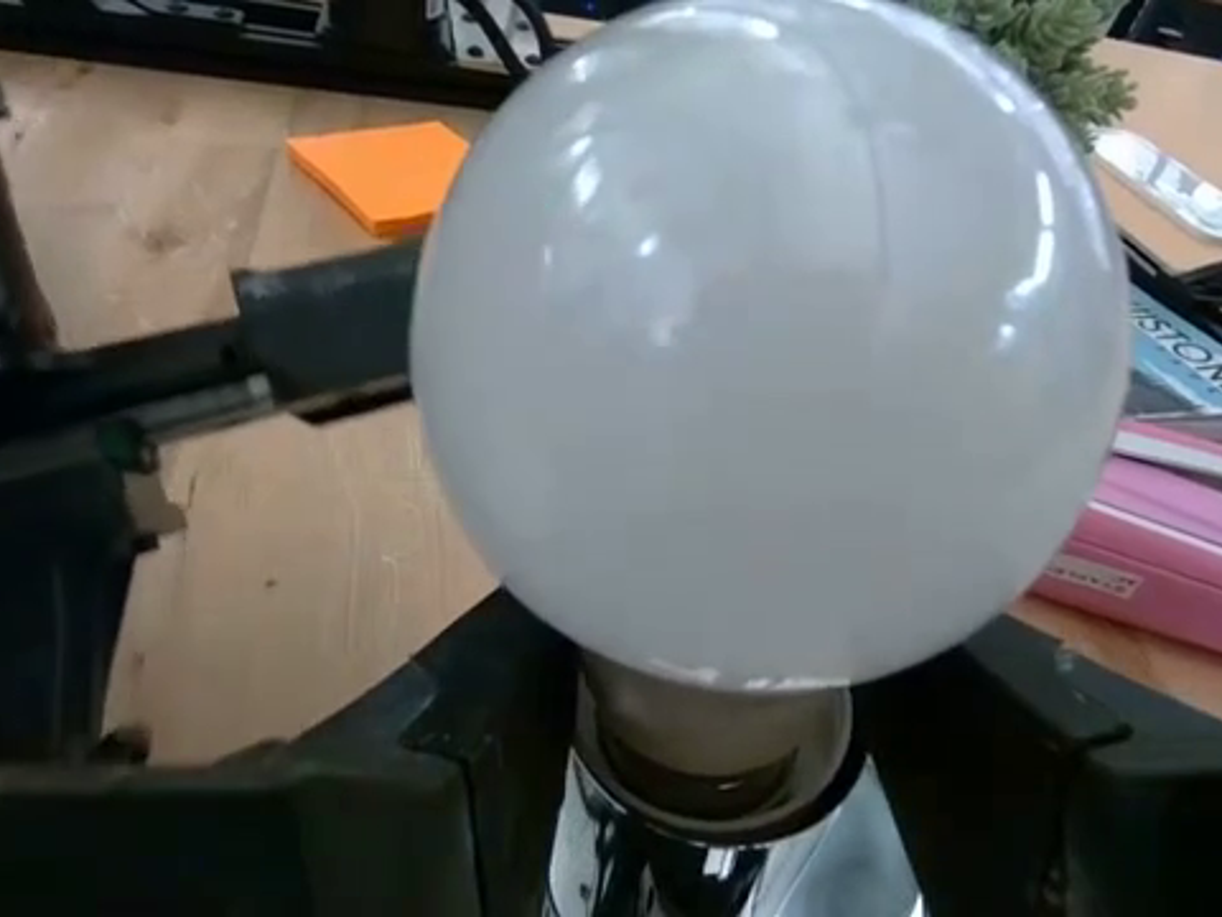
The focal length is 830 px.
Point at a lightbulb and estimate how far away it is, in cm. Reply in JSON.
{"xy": [767, 332], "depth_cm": 5.6}
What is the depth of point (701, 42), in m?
0.061
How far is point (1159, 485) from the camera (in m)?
0.256
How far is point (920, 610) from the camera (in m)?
0.062
